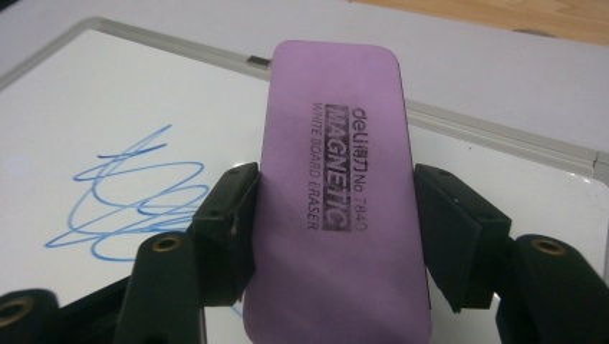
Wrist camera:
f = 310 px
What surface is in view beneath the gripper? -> It is a whiteboard with a light-coloured frame.
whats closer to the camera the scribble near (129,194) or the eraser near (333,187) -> the eraser
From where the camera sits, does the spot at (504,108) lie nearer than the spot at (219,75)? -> yep
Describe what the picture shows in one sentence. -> A black gripper holds a purple magnetic whiteboard eraser over a whiteboard with a blue scribble on it.
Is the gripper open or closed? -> Closed around an object
